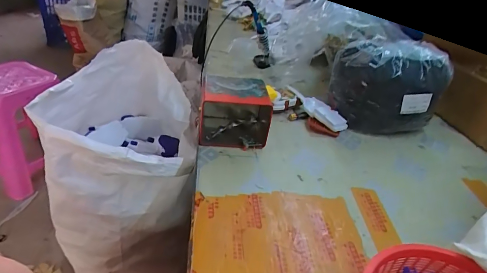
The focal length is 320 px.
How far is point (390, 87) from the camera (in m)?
0.627
